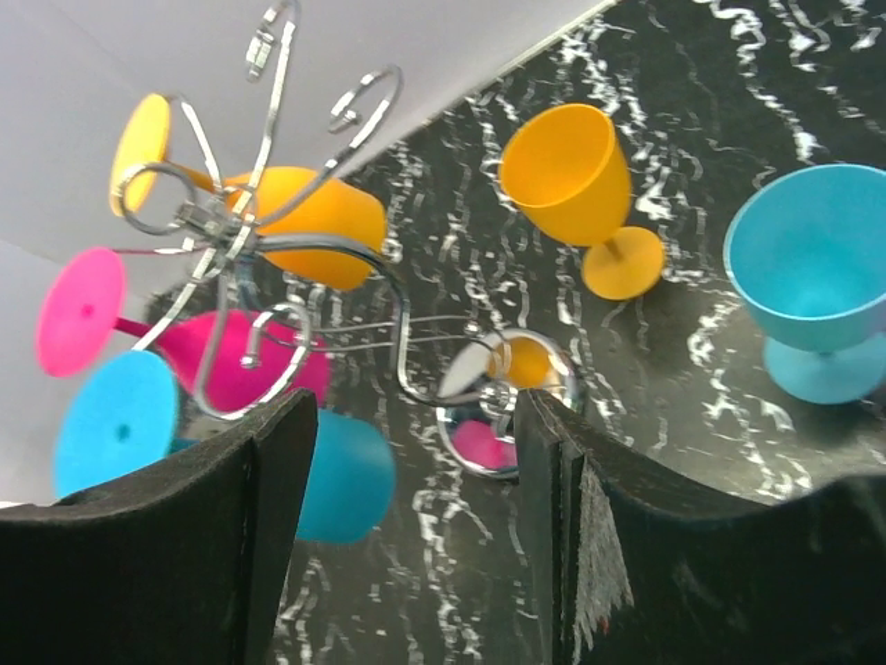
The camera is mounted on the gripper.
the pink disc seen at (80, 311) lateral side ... left
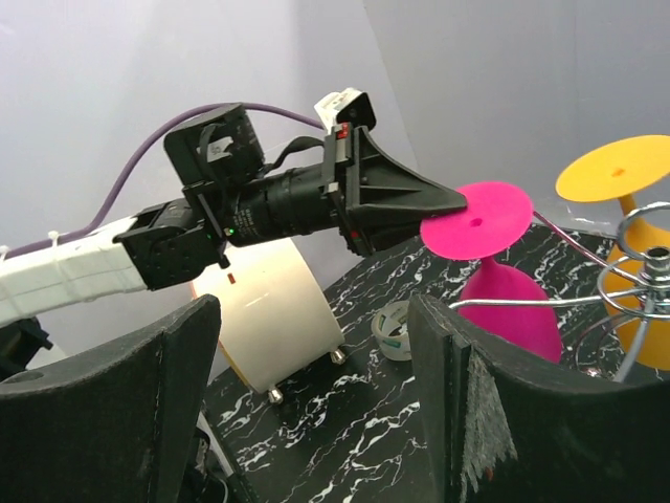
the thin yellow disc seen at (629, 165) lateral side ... right
